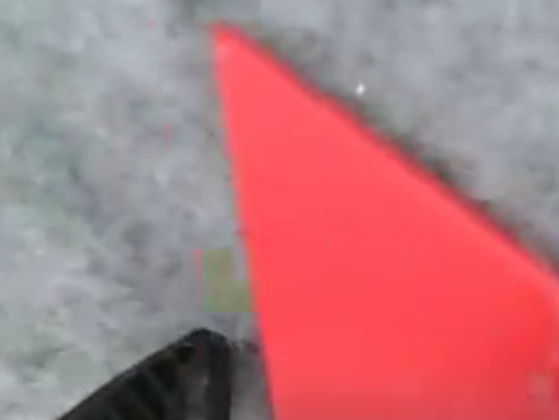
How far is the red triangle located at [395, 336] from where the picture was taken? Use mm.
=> Around 96 millimetres
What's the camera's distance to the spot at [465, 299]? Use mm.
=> Around 93 millimetres
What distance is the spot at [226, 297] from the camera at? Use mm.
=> Around 101 millimetres
